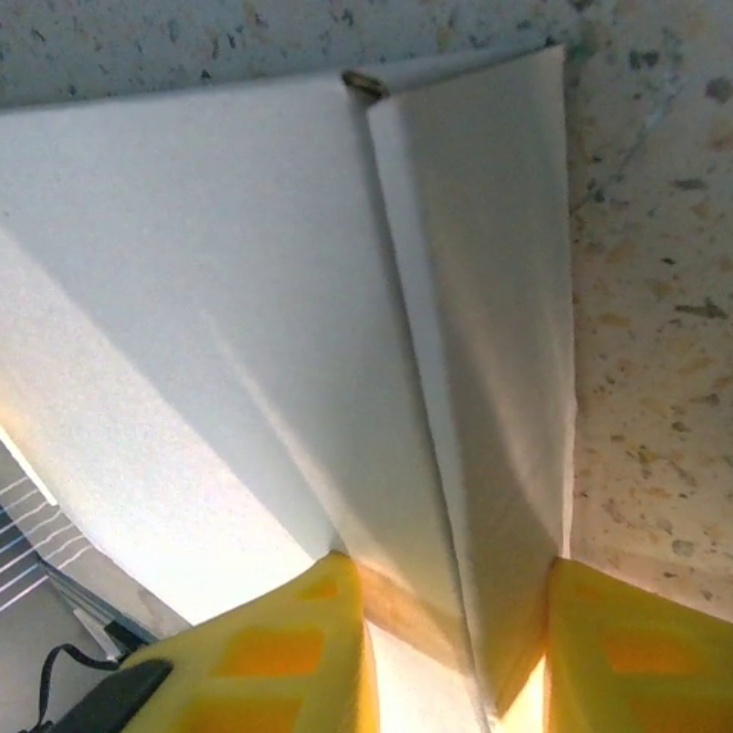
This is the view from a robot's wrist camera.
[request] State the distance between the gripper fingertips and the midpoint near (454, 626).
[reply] That's about 0.4 in.
